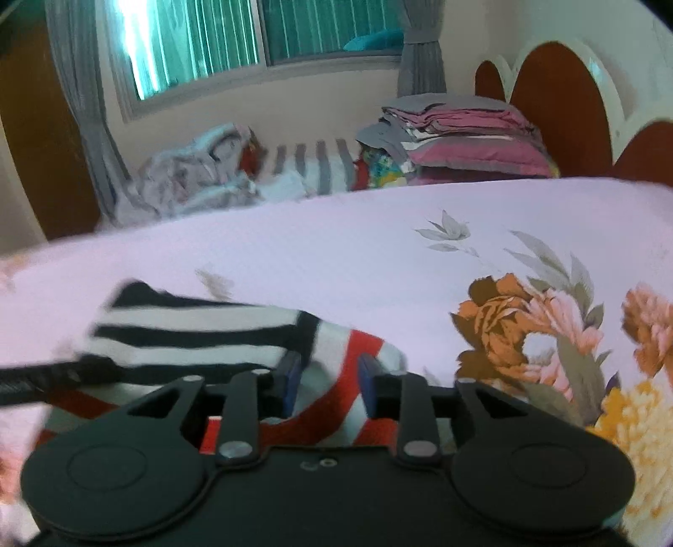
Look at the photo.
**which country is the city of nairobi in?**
nairobi is in kenya.

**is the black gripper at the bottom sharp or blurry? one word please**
sharp

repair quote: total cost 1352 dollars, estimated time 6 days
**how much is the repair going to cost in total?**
1352 dollars

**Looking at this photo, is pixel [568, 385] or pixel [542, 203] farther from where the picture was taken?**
Pixel [542, 203].

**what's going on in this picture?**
a black gripper is in front of a striped piece of fabric lying on a flowery bed sheet, with a window and piles of fabric in the background.

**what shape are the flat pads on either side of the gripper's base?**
they're rounded, almost like discs.

